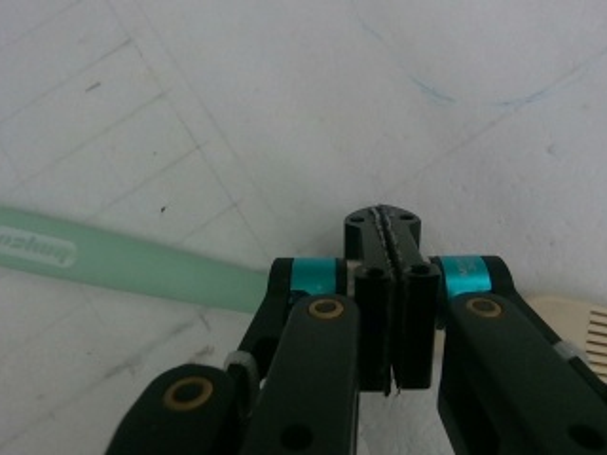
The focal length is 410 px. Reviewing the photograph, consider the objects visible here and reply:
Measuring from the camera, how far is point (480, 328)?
61mm

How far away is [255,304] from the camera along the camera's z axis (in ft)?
0.353

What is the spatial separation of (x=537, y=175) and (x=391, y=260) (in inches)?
2.34

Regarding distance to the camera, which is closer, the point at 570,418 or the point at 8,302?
the point at 570,418

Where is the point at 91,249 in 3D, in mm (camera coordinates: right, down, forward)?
(-55, 6, 113)

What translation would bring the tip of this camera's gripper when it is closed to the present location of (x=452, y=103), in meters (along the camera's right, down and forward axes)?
(0.024, -0.041, 0.001)

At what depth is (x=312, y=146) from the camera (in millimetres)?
115

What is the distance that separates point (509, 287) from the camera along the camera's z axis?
7.2cm

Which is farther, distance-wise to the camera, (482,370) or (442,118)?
(442,118)

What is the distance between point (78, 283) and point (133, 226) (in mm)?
22

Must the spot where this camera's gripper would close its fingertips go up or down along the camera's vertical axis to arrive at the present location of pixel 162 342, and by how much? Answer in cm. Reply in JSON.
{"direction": "down", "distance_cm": 2.5}

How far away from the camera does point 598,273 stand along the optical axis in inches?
4.07

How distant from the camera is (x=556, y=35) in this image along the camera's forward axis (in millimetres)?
110

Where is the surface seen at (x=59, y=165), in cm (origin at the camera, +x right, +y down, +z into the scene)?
(-6.9, -1.8, 12.3)

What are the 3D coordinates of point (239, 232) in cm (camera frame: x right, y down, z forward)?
(-1.7, 0.1, 11.5)

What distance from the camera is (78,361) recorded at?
117 mm

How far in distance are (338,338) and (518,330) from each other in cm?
2.7

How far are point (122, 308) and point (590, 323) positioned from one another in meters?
0.124

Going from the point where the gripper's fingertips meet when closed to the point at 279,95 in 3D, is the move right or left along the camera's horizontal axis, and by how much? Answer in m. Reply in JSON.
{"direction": "left", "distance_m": 0.024}

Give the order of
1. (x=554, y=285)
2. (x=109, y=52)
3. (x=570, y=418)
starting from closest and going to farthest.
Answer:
(x=570, y=418), (x=554, y=285), (x=109, y=52)

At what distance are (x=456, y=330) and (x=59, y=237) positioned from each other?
0.103 metres

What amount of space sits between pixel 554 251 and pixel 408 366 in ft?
0.200

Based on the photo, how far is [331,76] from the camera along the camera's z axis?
11.6 centimetres

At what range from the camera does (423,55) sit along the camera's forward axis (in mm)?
114

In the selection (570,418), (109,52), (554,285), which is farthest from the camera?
(109,52)

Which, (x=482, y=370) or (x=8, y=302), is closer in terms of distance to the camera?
(x=482, y=370)

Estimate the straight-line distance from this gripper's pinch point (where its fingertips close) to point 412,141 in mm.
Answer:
33
